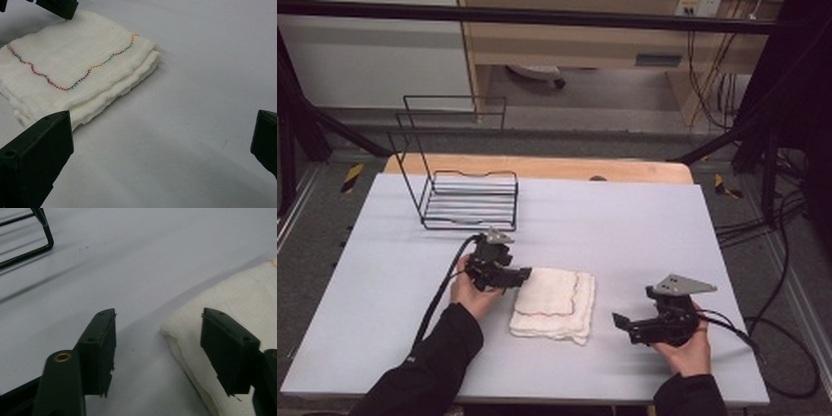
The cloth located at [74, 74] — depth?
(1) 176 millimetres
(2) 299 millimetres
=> (1)
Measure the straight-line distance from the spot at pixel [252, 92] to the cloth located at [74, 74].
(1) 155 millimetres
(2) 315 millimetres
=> (1)
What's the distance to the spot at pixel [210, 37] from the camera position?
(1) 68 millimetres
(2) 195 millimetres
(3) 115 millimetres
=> (2)
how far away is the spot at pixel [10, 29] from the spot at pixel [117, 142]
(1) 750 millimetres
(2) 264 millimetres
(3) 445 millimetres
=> (2)
